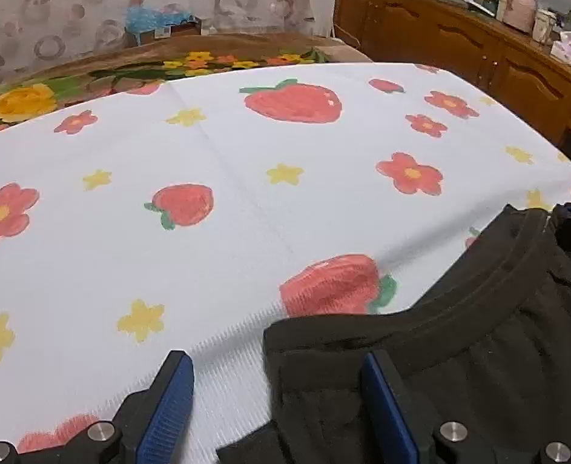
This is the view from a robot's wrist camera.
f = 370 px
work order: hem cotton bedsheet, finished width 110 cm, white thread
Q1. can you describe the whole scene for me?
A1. a dark piece of fabric, maybe clothing, lies on a white cloth printed with red strawberries and red and yellow flowers. black gripper fingers reach in from the bottom edge. behind the cloth there's brown wooden furniture and something with yellow flowers on it.

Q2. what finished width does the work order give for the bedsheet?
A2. the finished width is 110 cm.

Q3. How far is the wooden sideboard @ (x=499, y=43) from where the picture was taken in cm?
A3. Approx. 109.7 centimetres

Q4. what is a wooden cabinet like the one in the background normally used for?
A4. it's normally used for storing household things.

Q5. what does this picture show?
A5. it shows a robot gripper's black fingers by a dark piece of fabric on a white cloth with a fruit and flower print.

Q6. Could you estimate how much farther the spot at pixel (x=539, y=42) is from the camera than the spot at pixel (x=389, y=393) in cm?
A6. Approx. 103.2 centimetres

